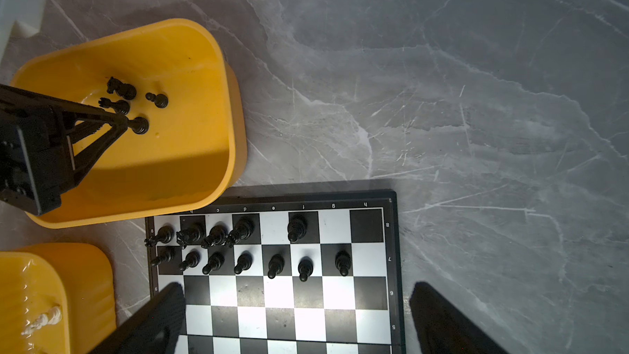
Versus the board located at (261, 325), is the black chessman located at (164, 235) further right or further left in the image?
left
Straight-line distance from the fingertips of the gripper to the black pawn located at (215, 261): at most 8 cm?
No
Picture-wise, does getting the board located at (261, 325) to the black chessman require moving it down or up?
up
